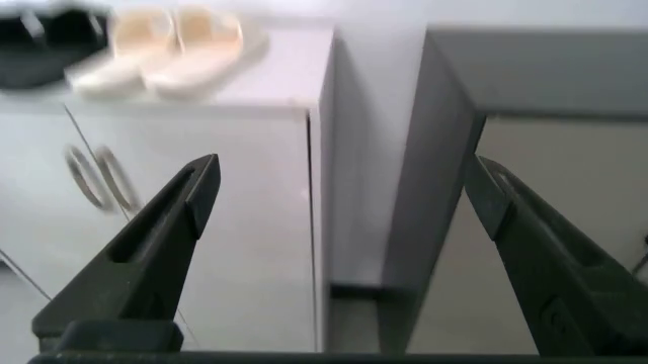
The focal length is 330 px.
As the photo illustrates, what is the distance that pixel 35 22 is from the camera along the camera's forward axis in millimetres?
446

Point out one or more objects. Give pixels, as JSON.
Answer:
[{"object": "cream slippers", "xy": [167, 46]}]

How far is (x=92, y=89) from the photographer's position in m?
0.322

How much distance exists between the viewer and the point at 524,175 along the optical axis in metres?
0.379

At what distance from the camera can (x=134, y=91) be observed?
0.326m
